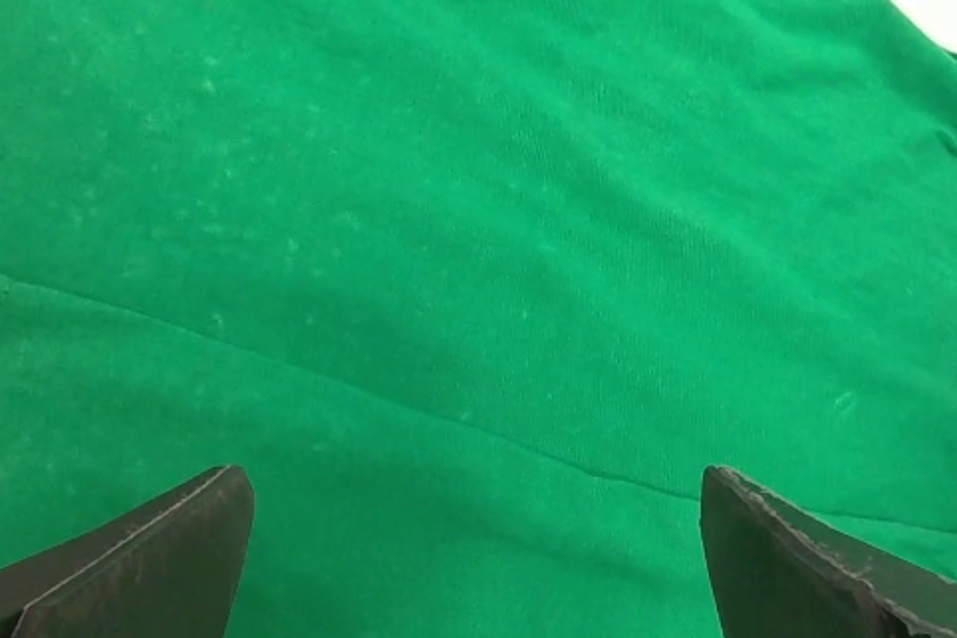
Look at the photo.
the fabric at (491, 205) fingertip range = 11.1 cm
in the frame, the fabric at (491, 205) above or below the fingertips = above
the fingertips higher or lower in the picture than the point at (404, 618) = higher
